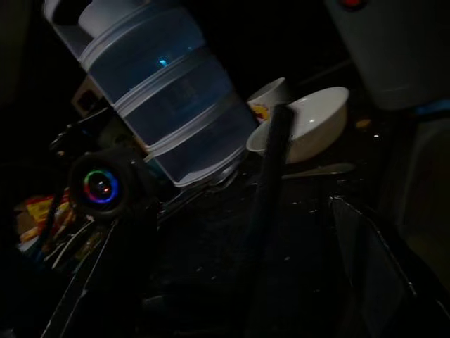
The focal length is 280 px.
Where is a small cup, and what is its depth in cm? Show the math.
Pixel: (274, 94)
Opposite edges: (253, 111), (288, 88)
Apparent span = √((288 − 253)² + (111 − 88)²) = 42 px
Physical span ≈ 7.9 cm
Depth = focal length × physical span ÷ apparent span = 280 × 7.9 ÷ 42 = 52.7 cm
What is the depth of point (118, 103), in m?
0.57
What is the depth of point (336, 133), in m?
0.37
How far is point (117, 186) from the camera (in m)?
0.60
